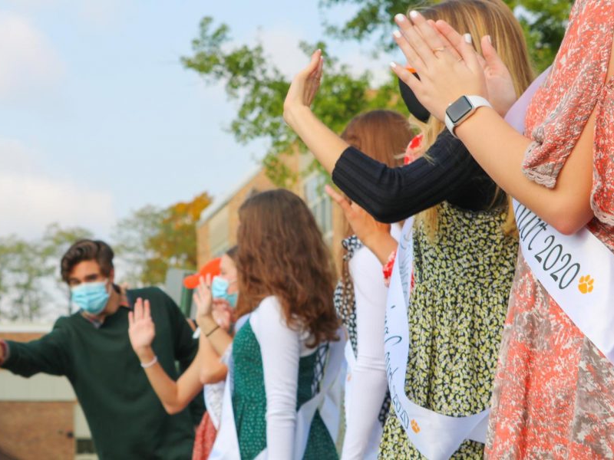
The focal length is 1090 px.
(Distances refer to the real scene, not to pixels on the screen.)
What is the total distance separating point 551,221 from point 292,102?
2.79ft

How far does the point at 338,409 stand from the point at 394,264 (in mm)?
1888

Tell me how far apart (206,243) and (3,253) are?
19.3 metres

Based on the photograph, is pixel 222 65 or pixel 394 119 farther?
pixel 222 65

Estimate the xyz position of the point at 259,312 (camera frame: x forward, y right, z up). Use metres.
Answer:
(4.56, -0.20, -0.35)

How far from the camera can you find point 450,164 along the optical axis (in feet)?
8.16

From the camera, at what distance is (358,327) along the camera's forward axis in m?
3.84

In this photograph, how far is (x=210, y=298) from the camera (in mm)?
5310

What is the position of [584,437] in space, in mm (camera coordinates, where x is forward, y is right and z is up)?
(1959, 500, -374)

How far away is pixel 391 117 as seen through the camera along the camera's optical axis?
4197 mm

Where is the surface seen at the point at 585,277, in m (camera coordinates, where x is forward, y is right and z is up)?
(2.05, 0.53, -0.09)

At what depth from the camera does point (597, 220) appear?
81.1 inches

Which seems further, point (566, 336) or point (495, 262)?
point (495, 262)

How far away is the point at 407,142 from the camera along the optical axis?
422 cm

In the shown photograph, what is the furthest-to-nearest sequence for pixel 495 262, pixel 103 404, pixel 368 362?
pixel 103 404
pixel 368 362
pixel 495 262

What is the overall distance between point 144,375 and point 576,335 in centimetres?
489

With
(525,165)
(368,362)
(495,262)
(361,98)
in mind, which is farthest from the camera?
(361,98)

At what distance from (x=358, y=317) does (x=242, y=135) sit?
442 inches

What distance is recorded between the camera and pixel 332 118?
1408 cm

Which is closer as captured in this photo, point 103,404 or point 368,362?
point 368,362

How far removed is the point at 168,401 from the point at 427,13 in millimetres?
3436

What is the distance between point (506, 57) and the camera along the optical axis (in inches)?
110

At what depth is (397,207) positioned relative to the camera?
2.49 metres
